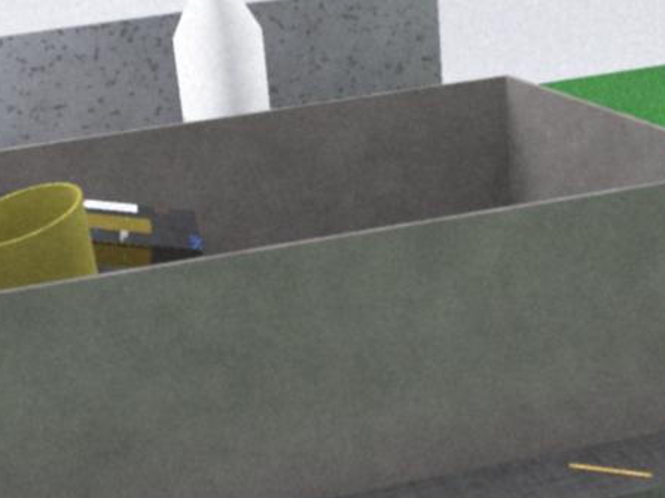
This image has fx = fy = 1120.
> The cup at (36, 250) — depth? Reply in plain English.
Estimated at 26.6 inches.
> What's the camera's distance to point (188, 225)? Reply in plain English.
I'd say 35.7 inches.
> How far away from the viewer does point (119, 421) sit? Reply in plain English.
I'd estimate 25.8 inches.
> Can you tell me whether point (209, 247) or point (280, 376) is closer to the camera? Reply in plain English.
Point (280, 376), it seems.
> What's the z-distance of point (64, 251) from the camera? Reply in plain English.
Estimated at 27.2 inches.
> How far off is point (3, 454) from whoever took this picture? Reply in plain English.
Its depth is about 25.3 inches.
